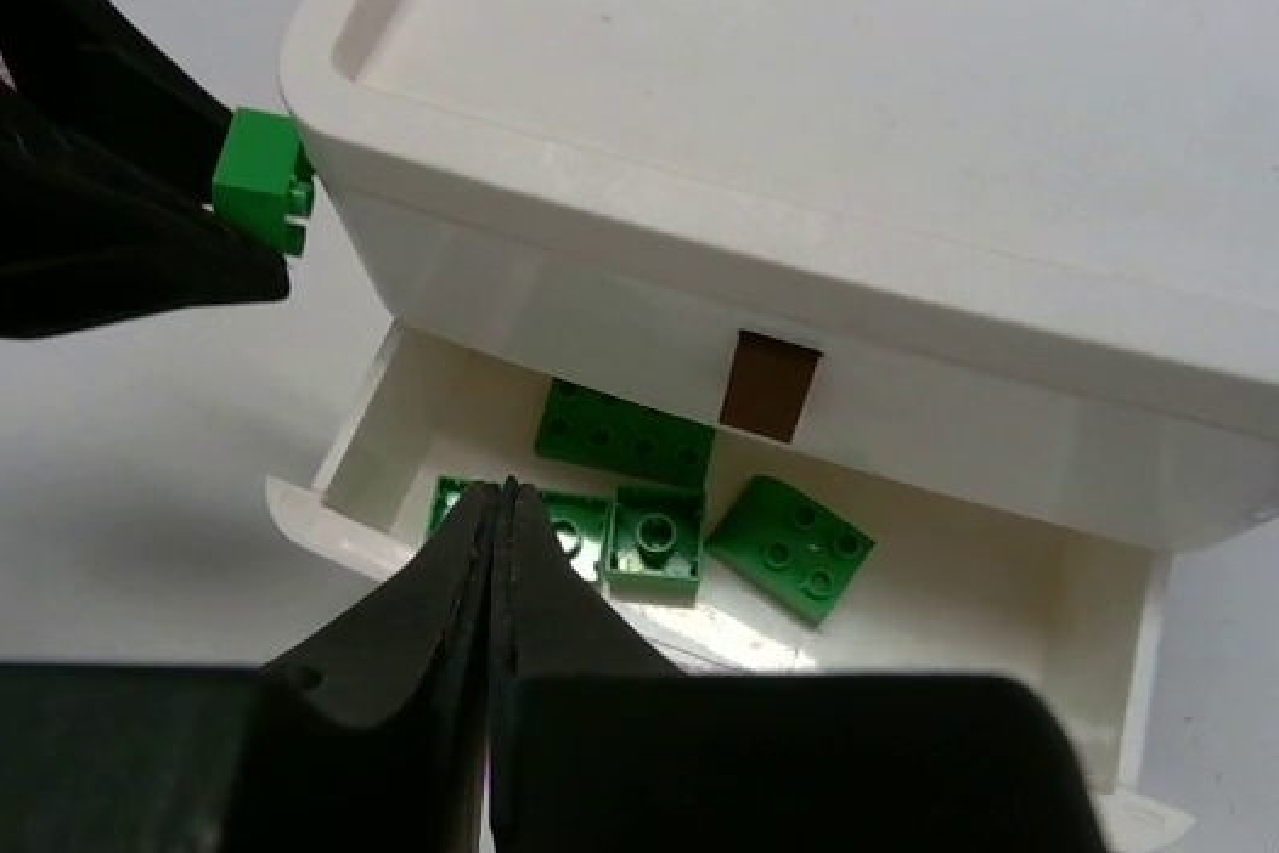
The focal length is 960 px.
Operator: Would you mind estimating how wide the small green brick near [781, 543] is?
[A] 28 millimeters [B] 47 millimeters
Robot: B
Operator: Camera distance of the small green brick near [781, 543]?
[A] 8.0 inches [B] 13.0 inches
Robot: B
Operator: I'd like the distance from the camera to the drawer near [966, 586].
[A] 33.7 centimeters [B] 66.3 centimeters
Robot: A
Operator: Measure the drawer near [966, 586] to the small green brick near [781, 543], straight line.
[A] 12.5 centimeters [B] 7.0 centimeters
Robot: B
